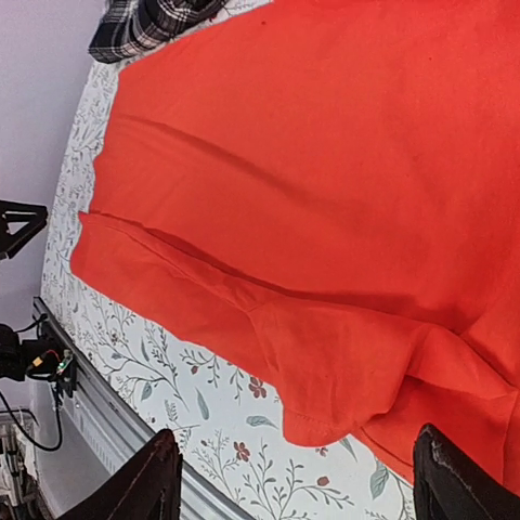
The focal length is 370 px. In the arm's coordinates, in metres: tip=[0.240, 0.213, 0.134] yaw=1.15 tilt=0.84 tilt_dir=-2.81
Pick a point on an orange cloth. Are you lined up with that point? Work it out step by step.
Orange cloth: pixel (348, 192)
Where the gripper would land if lowered straight down: (420, 377)
Error right in the image ≈ -0.049 m
Error up in the image ≈ 0.113 m
Image right, in the arm's axes = (cos(yaw), sin(yaw)) = (cos(1.15), sin(1.15)) = (0.408, 0.913)
Image up, in the arm's axes = (-sin(yaw), cos(yaw)) = (-0.913, 0.408)
Move = error right * image right + error up * image up = -0.049 * (0.408, 0.913) + 0.113 * (-0.913, 0.408) = (-0.123, 0.001) m
Target = tip + move = (0.240, 0.213) + (-0.123, 0.001) = (0.117, 0.214) m
Length of the move = sqrt((-0.123)^2 + 0.001^2) = 0.123 m
Lined up (within 0.02 m)? 0.123 >= 0.02, so no
